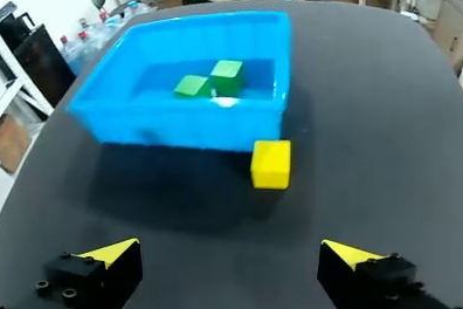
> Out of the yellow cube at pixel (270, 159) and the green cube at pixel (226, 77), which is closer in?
Closer: the yellow cube
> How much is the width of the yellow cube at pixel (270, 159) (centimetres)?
I'd estimate 3.2 cm.
